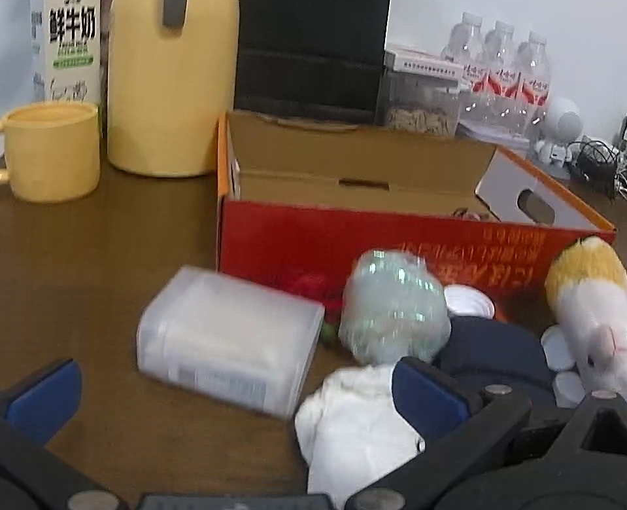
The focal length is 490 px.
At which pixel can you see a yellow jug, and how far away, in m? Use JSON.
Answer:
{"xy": [176, 39], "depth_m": 0.415}

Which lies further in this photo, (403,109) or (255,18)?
(403,109)

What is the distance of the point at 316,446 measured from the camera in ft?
0.678

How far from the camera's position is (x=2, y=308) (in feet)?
0.874

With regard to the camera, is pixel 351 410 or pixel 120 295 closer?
pixel 351 410

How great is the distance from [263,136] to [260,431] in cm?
34.0

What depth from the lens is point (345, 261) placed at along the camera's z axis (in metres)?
0.319

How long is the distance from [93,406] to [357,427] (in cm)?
13.0

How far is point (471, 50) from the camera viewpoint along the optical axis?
685 mm

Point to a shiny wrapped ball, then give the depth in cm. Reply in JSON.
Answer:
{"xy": [395, 308], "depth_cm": 25.9}

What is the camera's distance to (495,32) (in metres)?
0.682

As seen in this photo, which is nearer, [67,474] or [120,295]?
[67,474]

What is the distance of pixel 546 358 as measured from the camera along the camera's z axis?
0.277 metres

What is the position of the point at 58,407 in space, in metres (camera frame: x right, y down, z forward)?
(-0.065, 0.041, 0.110)

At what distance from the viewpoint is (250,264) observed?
310mm

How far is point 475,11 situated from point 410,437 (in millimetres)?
687

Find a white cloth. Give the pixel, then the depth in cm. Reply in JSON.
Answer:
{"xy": [355, 429], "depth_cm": 21.4}

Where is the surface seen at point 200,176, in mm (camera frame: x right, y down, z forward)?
(-118, -82, 497)

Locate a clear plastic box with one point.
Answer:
(228, 347)

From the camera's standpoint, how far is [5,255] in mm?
318

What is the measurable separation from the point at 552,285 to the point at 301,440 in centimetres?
19.8

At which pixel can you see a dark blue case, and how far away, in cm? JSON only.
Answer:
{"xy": [496, 360], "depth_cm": 25.6}
